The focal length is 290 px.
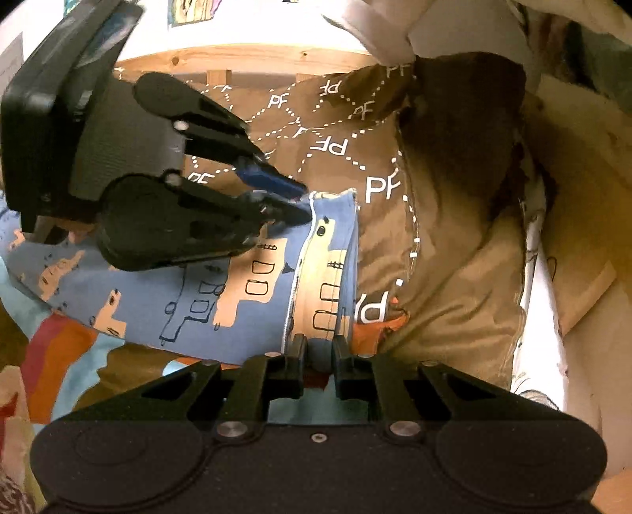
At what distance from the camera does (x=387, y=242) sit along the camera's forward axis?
0.656ft

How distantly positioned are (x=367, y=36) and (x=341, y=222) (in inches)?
5.77

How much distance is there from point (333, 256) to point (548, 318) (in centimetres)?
18.8

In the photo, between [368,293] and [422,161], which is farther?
[422,161]

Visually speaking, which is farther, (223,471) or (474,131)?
(474,131)

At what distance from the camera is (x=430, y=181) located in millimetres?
236

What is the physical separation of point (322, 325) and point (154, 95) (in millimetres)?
172

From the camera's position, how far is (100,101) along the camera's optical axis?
93 millimetres

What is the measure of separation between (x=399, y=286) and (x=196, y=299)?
0.470ft

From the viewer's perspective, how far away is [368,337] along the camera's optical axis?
0.569ft

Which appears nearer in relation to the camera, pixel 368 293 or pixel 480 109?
pixel 368 293

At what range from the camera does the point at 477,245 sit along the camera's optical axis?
221 mm

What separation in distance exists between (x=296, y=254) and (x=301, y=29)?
48.2 cm

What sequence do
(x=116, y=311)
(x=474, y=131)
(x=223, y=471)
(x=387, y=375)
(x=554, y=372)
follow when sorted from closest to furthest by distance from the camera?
(x=223, y=471) < (x=387, y=375) < (x=554, y=372) < (x=116, y=311) < (x=474, y=131)

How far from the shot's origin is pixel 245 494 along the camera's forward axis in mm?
37

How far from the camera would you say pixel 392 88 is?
0.289 metres

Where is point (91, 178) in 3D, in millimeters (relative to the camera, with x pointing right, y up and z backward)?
(-98, 40, -93)

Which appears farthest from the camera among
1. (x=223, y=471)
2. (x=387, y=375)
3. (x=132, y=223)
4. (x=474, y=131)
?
(x=474, y=131)

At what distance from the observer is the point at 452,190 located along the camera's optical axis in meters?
0.236

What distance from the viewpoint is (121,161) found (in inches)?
4.27

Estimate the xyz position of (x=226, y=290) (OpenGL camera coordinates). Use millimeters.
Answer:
(-66, -13, -202)

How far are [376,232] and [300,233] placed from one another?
2.14 inches

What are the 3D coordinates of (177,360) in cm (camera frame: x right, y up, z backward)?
(-9.5, -5.8, -17.4)
